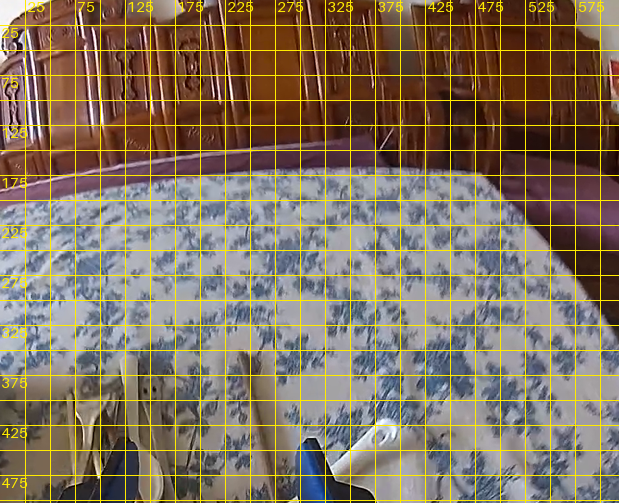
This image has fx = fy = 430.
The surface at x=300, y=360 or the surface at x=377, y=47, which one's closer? the surface at x=300, y=360
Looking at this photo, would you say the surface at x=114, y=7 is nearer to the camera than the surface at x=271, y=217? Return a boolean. false
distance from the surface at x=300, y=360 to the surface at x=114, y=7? 140.3 cm
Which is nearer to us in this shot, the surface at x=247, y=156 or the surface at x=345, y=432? the surface at x=345, y=432
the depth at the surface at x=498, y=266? 43.2 cm
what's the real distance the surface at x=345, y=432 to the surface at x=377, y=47 123.2 cm
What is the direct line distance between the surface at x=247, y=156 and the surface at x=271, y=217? 67.8 cm
